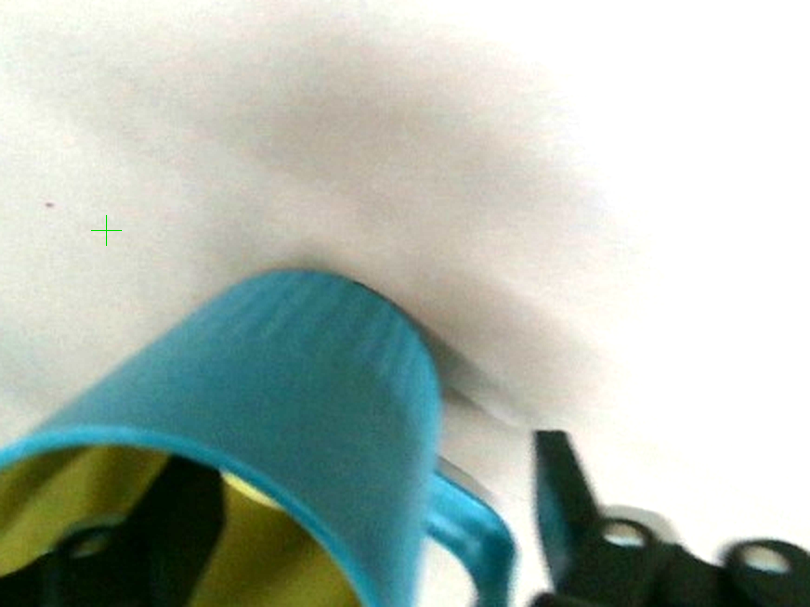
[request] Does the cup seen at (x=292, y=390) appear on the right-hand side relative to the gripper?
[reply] no
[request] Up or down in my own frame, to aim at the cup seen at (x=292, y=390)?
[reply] up
